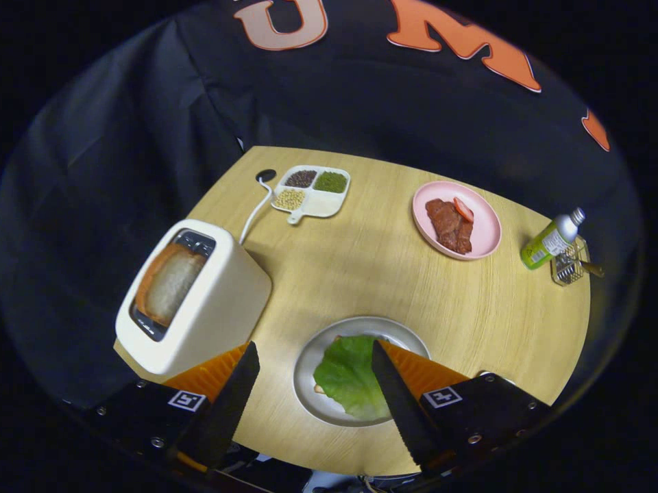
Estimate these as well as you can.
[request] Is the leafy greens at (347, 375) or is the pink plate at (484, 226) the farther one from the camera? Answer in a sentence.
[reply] The pink plate is the more distant one.
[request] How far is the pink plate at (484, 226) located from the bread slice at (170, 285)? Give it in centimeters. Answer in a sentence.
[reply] It comes to 56 cm.
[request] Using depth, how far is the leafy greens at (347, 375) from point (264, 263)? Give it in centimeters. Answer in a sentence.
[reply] I get 26 cm.
